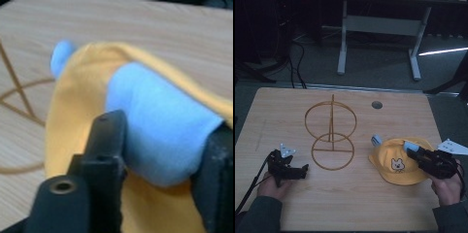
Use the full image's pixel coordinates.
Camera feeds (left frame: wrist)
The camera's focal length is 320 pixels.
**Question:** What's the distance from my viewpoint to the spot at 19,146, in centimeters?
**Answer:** 35 cm.

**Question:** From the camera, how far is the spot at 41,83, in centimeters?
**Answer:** 44 cm.

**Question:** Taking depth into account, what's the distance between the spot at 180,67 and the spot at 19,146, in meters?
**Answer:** 0.22 m.

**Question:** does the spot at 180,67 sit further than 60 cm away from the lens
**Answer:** No.

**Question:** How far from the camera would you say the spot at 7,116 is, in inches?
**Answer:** 15 in.

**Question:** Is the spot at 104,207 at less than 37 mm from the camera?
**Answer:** No.

